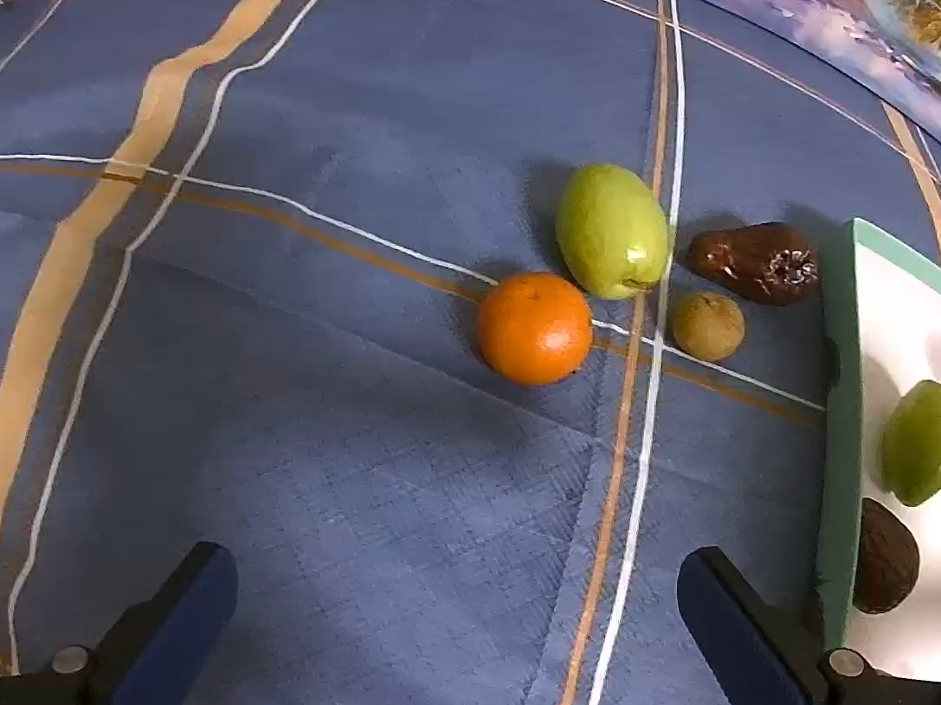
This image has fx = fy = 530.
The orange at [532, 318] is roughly 3.4 cm across.
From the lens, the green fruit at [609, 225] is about 15.8 cm away.
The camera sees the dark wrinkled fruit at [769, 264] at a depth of 17.1 cm.
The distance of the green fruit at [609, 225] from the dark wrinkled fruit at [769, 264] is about 7.1 cm.
